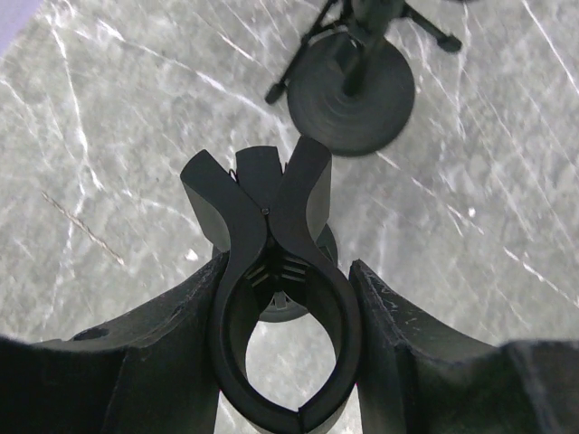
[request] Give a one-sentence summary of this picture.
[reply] A black gripper reaches down over a dark object on a grey marbled surface, with another black item that has a round part and thin legs near the top.
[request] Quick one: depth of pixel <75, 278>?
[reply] Around 37.8 cm
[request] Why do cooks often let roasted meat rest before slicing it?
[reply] Resting helps the meat hold on to more of its juices when it is cut.
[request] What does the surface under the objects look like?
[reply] Grey marble with pale veins
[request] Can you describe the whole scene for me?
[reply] The view looks down on a grey, marble-patterned surface with white veins running across it. Black gripper parts fill the lower part of the photo, reaching over a dark object near the middle. At the top is another black item with a round part and thin legs, and a pale purple patch shows in the upper left corner.
